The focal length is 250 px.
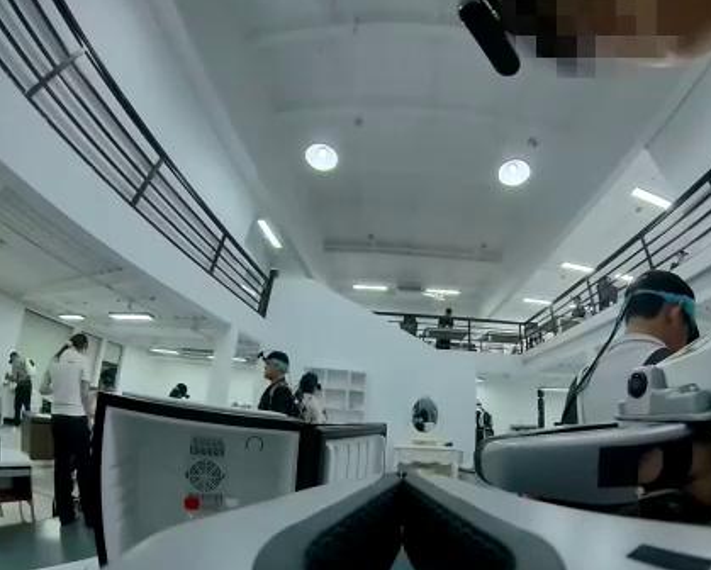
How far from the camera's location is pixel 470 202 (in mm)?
5081

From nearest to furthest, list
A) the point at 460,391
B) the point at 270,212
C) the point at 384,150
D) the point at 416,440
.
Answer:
the point at 416,440
the point at 460,391
the point at 384,150
the point at 270,212

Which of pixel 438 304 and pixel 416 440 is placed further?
pixel 438 304

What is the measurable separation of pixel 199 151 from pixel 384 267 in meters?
5.343

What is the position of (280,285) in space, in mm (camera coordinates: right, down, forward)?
(-1459, -8, 5109)

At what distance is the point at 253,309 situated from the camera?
15.191 feet

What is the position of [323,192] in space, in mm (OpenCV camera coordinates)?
(-699, -1969, 5591)

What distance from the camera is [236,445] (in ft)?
1.824

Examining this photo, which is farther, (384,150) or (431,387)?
(384,150)

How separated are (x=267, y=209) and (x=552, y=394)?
8.629 metres

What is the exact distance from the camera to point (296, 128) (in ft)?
14.196

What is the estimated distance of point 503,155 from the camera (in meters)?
4.026

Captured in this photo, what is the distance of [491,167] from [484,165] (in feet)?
0.441

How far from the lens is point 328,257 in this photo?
7528mm

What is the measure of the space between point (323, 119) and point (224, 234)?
2.423 metres

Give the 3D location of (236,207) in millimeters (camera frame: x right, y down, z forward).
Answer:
(-1989, -1336, 4334)

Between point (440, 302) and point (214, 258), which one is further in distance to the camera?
point (440, 302)

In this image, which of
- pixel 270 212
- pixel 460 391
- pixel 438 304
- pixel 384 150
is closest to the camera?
pixel 460 391

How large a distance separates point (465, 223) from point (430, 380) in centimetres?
365.4

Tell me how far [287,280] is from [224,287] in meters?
1.552

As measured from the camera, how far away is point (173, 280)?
2793 mm

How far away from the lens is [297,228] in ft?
19.423

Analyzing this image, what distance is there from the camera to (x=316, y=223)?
643.3 centimetres
